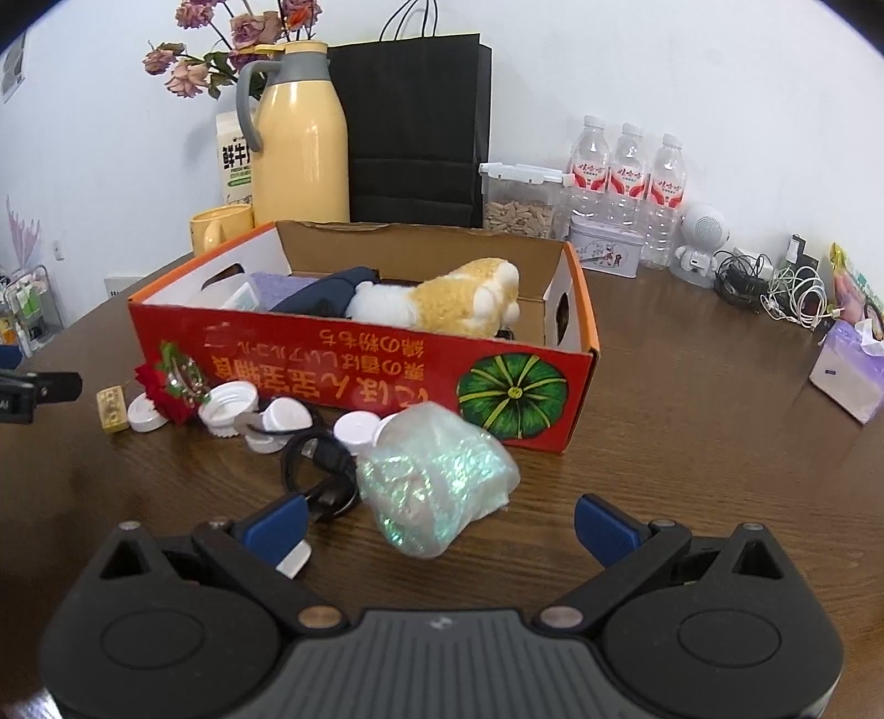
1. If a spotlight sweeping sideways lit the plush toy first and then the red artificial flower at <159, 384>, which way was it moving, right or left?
Left
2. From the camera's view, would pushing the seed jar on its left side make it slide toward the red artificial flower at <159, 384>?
No
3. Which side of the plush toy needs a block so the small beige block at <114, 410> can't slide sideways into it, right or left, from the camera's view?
Left
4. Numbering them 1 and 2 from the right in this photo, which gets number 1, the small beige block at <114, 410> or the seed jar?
The seed jar
